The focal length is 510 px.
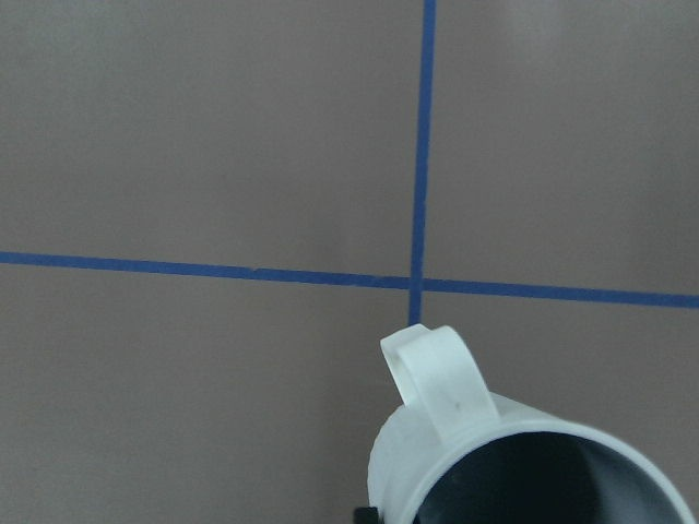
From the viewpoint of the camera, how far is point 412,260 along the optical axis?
16.16 inches

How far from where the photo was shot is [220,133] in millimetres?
433

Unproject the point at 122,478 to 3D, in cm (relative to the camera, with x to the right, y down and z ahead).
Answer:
(-19.4, 18.4, 43.3)

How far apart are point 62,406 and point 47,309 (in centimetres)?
8.6

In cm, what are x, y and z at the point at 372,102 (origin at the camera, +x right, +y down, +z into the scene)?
(1.9, -13.4, 41.8)

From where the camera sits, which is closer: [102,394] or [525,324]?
[525,324]

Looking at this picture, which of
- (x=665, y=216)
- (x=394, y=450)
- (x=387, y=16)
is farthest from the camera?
(x=387, y=16)

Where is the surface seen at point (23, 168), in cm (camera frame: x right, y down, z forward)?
(-29.3, -8.6, 45.3)

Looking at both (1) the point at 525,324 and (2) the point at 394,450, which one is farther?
(1) the point at 525,324

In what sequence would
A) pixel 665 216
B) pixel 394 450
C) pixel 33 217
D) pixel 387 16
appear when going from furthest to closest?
pixel 33 217, pixel 387 16, pixel 665 216, pixel 394 450

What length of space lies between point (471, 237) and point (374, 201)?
83mm

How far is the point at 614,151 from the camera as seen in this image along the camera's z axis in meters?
0.394

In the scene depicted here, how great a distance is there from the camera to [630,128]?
39.4 cm

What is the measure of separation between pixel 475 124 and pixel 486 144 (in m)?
0.018

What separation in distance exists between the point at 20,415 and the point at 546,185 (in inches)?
19.30

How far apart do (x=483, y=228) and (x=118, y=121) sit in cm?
32.6

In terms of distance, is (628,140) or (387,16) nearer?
(628,140)

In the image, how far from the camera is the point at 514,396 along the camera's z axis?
397 mm

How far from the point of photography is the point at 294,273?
0.422 m

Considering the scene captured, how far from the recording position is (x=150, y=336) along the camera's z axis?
1.426 feet

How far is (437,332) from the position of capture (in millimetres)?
156

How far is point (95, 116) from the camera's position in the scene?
1.466ft

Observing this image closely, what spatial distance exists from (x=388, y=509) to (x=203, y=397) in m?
0.302
